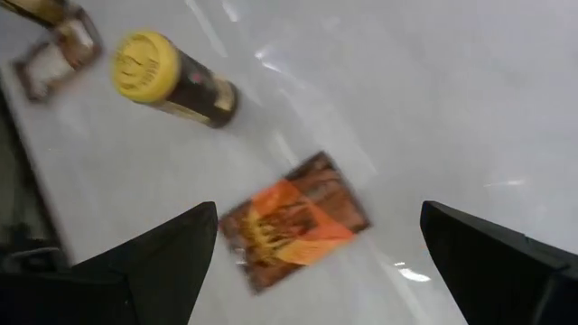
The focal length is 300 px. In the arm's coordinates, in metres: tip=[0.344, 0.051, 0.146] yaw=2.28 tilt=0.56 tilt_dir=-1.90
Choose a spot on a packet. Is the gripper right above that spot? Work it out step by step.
Packet: pixel (293, 221)
Spot straight below the gripper: (360, 204)
Offset right in the image ≈ -0.057 m
Offset up in the image ≈ -0.016 m
Image right, in the arm's axes = (cos(yaw), sin(yaw)) = (cos(2.28), sin(2.28)) = (-0.651, 0.759)
Image up, in the arm's axes = (-sin(yaw), cos(yaw)) = (-0.759, -0.651)
Move = offset right · image right + offset up · image up = -0.057 · (-0.651, 0.759) + (-0.016) · (-0.759, -0.651) = (0.049, -0.033) m
Target = tip + move = (0.344, 0.051) + (0.049, -0.033) = (0.393, 0.018) m
Distance to move = √(0.049² + (-0.033)²) = 0.059 m
Lined up (within 0.02 m)? 0.059 ≥ 0.02, so no
